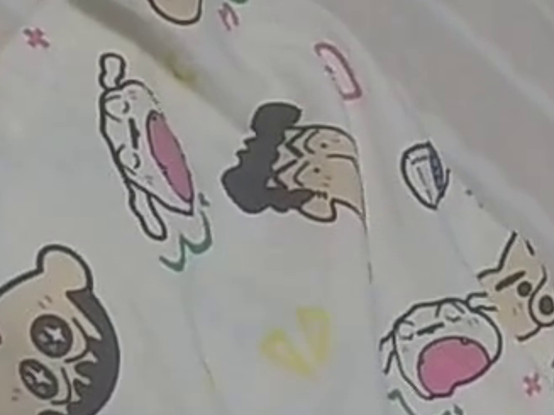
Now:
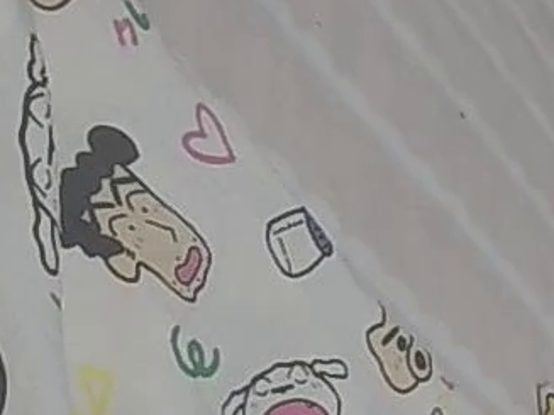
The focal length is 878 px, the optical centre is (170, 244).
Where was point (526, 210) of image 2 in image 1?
out of view
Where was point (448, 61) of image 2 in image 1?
out of view
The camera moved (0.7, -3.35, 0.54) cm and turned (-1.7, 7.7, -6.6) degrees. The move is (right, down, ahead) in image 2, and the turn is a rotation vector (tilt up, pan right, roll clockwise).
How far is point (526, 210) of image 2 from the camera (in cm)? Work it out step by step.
Match in image 1: out of view, so can't triangulate
Depth by eye ≈ 49.9 cm
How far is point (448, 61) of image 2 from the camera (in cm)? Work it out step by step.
Match in image 1: out of view, so can't triangulate
Depth by eye ≈ 48.0 cm
